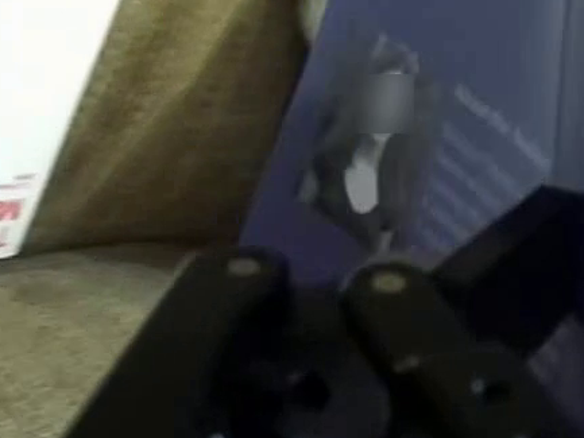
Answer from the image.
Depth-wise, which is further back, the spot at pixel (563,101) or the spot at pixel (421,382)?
The spot at pixel (563,101).
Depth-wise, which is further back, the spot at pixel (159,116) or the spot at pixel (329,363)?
The spot at pixel (159,116).
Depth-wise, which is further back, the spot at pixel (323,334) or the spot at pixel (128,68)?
The spot at pixel (128,68).
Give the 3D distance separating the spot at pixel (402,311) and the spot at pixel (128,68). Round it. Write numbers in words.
Twenty-nine centimetres.
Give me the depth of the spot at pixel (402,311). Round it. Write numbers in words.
Twelve centimetres.
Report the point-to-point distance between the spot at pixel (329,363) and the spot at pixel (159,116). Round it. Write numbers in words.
Thirty-one centimetres.
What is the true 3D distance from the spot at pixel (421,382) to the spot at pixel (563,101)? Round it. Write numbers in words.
Seven centimetres.
